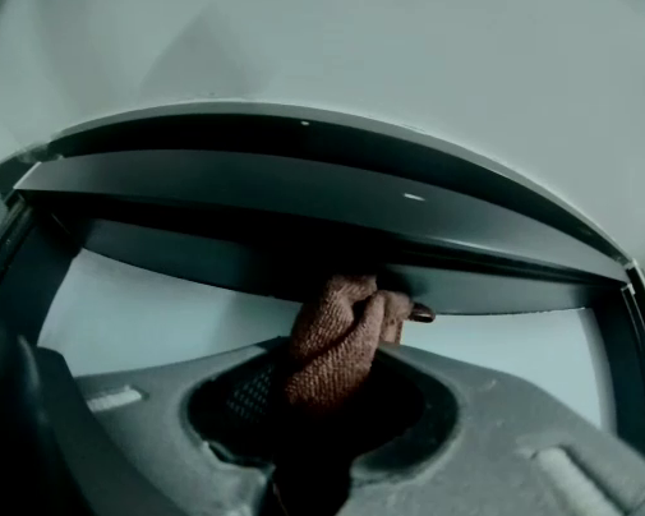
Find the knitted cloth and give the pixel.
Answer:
(331, 354)

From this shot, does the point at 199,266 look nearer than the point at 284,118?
No

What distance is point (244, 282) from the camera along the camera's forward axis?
12.0 cm

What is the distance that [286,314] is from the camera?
12.9cm

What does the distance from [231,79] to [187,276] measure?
14.3 centimetres

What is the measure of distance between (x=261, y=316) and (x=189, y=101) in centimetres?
16.6

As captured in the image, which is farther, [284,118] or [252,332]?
[252,332]

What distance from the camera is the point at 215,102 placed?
0.098 m

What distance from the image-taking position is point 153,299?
115mm

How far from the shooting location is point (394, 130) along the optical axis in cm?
10.8

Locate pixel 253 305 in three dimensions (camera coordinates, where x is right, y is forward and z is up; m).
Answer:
(-0.046, 0.126, -0.033)

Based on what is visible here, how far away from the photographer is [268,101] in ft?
0.336

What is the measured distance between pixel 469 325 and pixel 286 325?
5.82 inches

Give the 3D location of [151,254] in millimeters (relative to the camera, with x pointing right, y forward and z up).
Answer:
(-120, 110, -1)

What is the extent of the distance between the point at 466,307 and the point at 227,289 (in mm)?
173

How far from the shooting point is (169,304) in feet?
0.380

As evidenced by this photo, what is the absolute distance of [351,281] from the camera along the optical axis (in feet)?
0.308

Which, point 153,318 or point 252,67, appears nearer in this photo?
point 252,67
